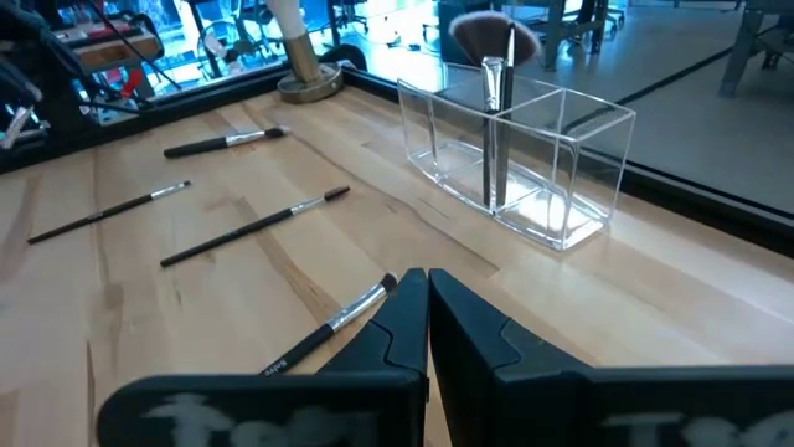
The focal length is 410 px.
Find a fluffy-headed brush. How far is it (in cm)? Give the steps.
Location: (478, 29)
Edges: (453, 38), (536, 38)
Size in the image = 536 − 453 = 83 px
Real size ≈ 6.4 cm
Depth = focal length × real size ÷ size in the image = 410 × 6.4 ÷ 83 = 31.6 cm
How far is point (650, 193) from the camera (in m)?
0.29
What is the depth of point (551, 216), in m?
0.28
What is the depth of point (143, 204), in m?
0.39
